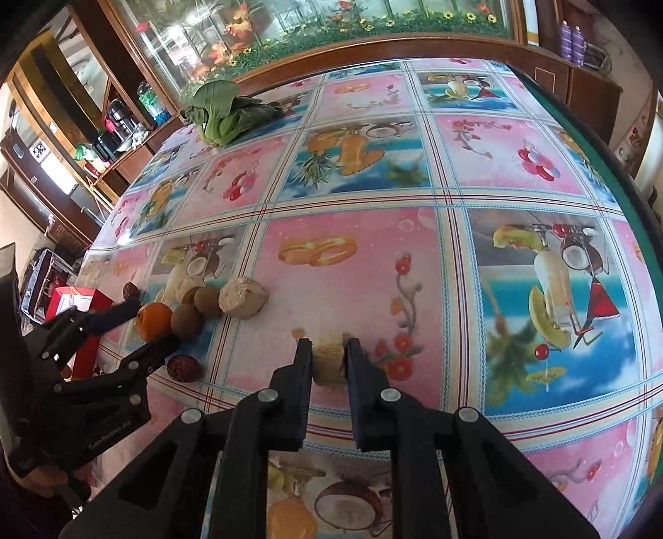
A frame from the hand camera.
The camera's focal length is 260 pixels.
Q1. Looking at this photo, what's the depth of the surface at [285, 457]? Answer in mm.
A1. I'd estimate 107 mm.

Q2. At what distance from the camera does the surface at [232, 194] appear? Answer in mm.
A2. Depth: 236 mm.

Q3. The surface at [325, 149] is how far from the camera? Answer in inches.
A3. Depth: 8.9 in.

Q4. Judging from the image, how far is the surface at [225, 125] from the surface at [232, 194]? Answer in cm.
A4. It's about 15.5 cm.

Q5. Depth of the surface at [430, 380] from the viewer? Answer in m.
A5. It's roughly 0.108 m from the lens.

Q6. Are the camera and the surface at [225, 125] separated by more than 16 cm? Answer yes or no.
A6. Yes

